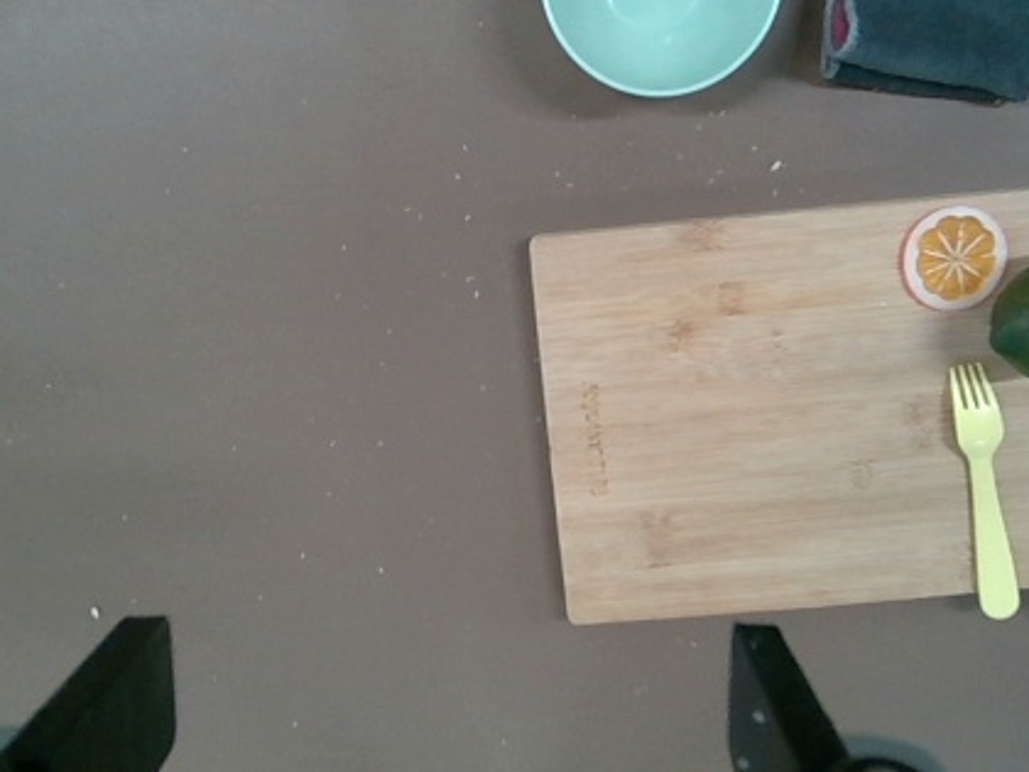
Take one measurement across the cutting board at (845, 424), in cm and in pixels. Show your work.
True size: about 23.7 cm
Edge pixels: (826, 209), (862, 602)
Size in pixels = sqrt((862 - 826)^2 + (602 - 209)^2) = 395 px
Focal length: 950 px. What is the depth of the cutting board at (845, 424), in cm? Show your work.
Depth = focal length * true size / size in pixels = 950 * 23.7 / 395 = 57.0 cm
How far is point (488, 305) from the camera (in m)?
0.555
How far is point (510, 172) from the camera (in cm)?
54.0
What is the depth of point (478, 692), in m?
0.604
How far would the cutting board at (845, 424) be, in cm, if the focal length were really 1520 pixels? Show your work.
Depth = focal length * true size / size in pixels = 1520 * 23.7 / 395 = 91.2 cm
